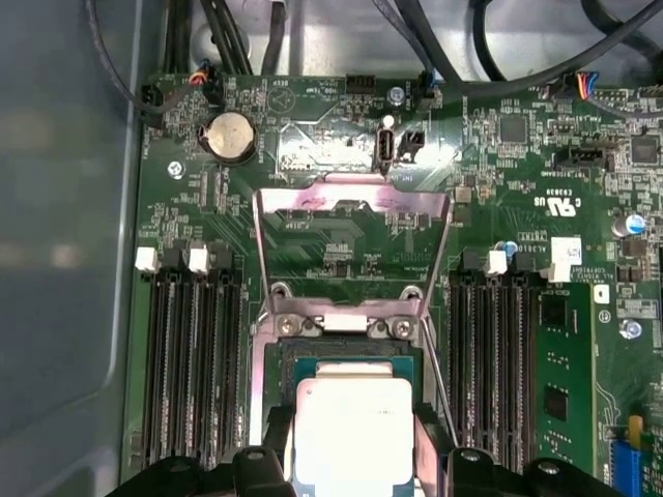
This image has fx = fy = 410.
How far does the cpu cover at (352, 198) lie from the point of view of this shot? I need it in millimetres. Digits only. 125
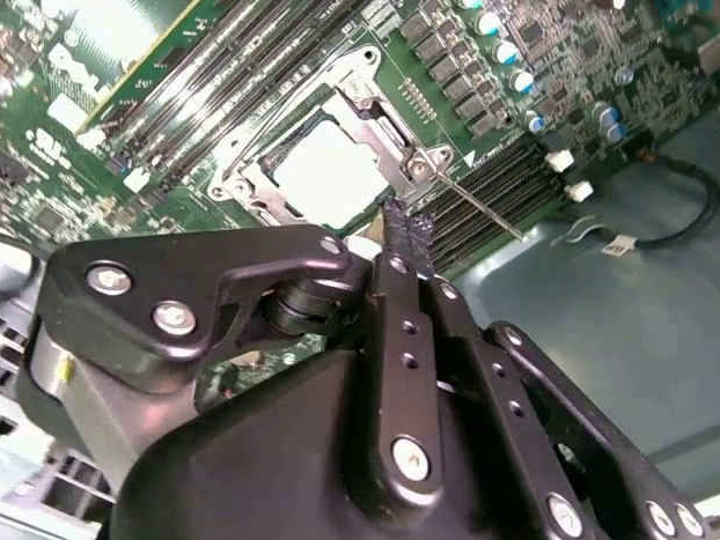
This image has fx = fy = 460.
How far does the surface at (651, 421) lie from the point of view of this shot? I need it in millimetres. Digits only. 146
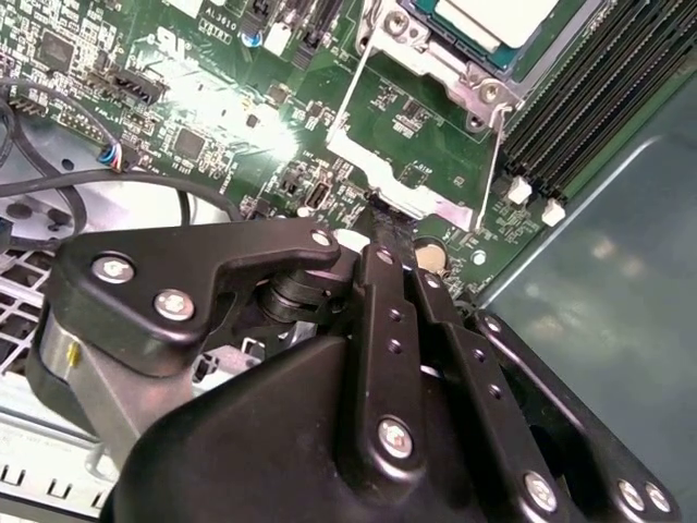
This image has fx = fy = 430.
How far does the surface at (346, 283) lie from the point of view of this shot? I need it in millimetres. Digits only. 118
